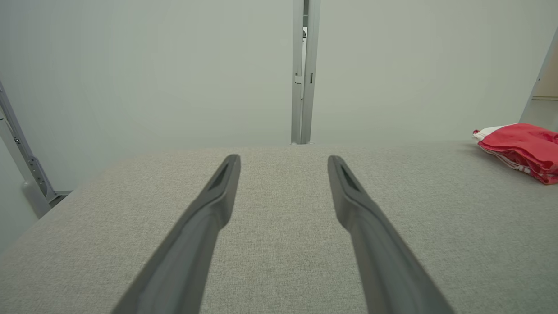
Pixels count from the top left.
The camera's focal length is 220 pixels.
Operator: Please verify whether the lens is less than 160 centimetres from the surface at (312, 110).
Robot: Yes
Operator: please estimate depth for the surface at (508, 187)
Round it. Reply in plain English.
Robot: It's 37 centimetres away.
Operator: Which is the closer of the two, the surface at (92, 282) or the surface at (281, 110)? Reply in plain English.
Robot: Looks like the surface at (92, 282).
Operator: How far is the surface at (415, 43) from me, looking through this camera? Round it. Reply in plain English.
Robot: 74 centimetres or so.
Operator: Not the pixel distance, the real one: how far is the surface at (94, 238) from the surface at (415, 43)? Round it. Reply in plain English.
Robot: About 99 centimetres, straight-line.
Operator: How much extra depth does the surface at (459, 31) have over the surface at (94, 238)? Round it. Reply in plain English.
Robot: Depth difference is 46 centimetres.
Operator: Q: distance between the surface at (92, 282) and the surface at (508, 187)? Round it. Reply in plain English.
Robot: That's roughly 62 centimetres.
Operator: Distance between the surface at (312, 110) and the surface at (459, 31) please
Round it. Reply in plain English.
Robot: Around 58 centimetres, point to point.
